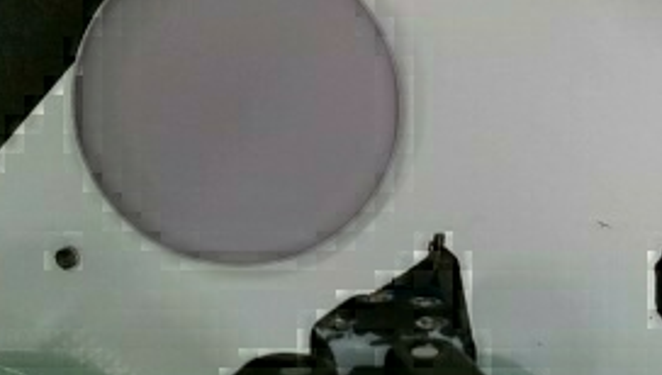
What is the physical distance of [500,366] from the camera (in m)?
0.554

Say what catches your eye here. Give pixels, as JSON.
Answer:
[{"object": "lilac plate", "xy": [239, 101]}]

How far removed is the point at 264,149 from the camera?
540mm

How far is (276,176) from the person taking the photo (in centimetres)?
54.1

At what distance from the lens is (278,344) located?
564 millimetres
